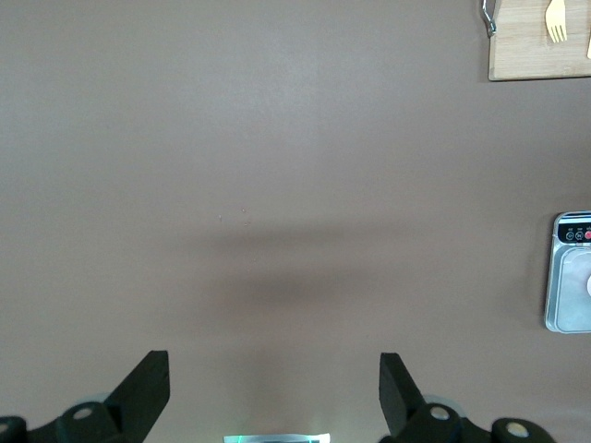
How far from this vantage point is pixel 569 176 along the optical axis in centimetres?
55.1

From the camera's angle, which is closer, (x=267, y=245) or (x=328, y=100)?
(x=328, y=100)

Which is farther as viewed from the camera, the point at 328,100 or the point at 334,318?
the point at 334,318

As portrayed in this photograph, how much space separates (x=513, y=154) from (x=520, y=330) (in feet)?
0.983

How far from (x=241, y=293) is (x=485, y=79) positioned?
1.626 ft

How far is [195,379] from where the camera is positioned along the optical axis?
2.046 ft

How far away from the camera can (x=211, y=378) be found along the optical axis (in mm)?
623

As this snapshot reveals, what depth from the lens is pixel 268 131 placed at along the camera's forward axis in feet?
1.757

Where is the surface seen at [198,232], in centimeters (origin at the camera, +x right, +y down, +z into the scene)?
(-15.9, 1.0, 56.8)

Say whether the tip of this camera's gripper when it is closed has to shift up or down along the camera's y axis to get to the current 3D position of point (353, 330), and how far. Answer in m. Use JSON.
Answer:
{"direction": "down", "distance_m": 0.116}

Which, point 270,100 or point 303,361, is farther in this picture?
point 303,361

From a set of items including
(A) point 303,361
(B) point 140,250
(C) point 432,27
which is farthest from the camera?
(A) point 303,361

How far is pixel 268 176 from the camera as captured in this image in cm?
54.9

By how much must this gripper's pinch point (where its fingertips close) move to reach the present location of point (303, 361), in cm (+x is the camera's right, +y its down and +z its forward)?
(1.9, 17.2, 45.2)

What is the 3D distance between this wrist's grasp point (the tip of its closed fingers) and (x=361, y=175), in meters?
0.423

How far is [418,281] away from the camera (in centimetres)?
58.6

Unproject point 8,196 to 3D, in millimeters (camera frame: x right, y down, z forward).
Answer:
(-452, -46, 554)

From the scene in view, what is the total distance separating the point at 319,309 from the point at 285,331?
0.069 m

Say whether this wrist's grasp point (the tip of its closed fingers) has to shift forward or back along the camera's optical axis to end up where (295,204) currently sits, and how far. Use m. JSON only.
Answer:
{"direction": "forward", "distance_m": 0.394}

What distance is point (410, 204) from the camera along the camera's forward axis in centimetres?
55.9

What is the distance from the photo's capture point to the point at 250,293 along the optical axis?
0.589 meters

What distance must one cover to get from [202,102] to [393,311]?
1.471 ft

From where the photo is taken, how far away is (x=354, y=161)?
54.5 cm

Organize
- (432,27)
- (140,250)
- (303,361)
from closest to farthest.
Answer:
(432,27), (140,250), (303,361)

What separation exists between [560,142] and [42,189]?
80.0 cm

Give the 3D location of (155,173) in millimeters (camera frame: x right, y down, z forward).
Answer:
(-219, -81, 547)

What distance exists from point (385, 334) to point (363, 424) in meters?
0.182
